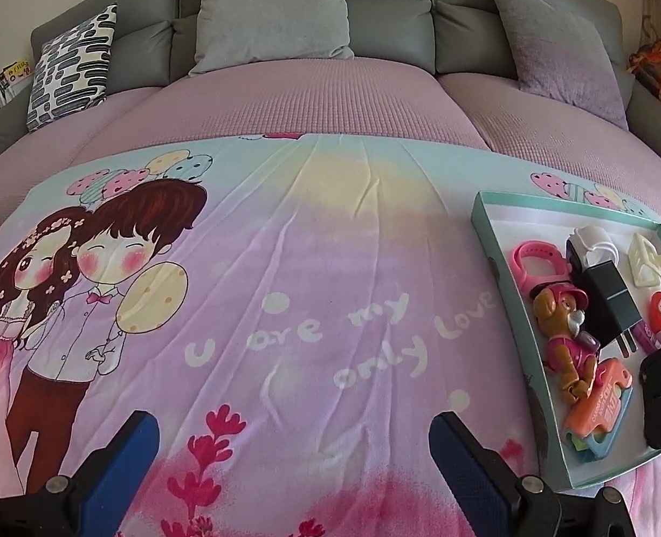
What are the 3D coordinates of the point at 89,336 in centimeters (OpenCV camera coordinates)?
(-18.3, 4.6, 20.1)

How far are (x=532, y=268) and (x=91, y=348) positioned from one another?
34.8 cm

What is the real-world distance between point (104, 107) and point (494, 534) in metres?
1.07

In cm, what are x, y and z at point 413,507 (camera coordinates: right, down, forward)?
(4.7, 11.8, 13.2)

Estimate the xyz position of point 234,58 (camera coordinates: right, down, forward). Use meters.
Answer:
(-0.210, -0.523, 0.666)

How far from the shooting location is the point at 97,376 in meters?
0.18

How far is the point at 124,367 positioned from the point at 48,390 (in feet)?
0.24

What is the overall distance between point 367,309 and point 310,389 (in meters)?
0.07

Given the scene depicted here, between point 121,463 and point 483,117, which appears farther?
point 483,117

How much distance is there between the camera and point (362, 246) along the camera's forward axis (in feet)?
0.83

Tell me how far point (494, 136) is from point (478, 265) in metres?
0.37

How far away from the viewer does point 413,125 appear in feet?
1.43

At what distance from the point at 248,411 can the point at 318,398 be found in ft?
0.13

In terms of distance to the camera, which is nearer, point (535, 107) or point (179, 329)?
point (179, 329)

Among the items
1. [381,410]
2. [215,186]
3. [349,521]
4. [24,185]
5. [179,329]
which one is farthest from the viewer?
[24,185]

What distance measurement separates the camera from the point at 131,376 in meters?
0.18

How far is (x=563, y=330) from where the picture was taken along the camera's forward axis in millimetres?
169

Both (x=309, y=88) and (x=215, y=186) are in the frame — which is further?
(x=309, y=88)

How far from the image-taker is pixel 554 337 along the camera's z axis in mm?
171

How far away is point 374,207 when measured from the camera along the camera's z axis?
283 mm

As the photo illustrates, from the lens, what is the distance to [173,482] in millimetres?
137

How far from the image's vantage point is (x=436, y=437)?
10.1 cm

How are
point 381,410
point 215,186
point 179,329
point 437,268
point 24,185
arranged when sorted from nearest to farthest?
point 381,410, point 179,329, point 437,268, point 215,186, point 24,185
